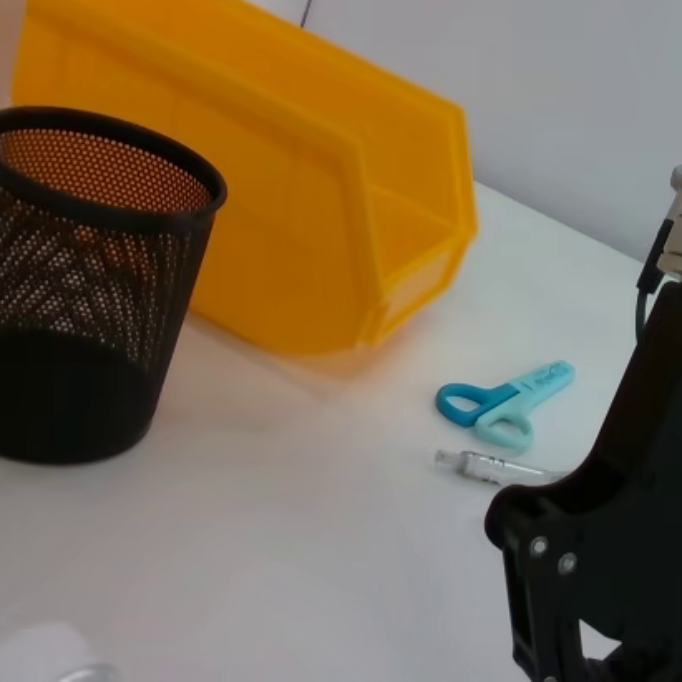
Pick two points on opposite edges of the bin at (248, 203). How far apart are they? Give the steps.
True size ≈ 23.9 cm
Edge pixels: (16, 58), (455, 275)
Size in pixels = √((455 - 16)² + (275 - 58)²) = 490 px
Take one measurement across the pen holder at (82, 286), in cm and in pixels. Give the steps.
True size ≈ 12.8 cm
Edge pixels: (52, 463), (108, 119)
Size in pixels = √((108 - 52)² + (463 - 119)²) = 349 px
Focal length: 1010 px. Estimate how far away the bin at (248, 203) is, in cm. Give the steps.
Distance from the camera = focal length · true size / size in pixels = 1010 · 23.9 / 490 = 49.3 cm
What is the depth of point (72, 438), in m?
0.358
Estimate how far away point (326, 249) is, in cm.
44.6
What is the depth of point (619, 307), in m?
0.723
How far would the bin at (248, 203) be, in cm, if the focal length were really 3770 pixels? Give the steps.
Distance from the camera = focal length · true size / size in pixels = 3770 · 23.9 / 490 = 183.9 cm
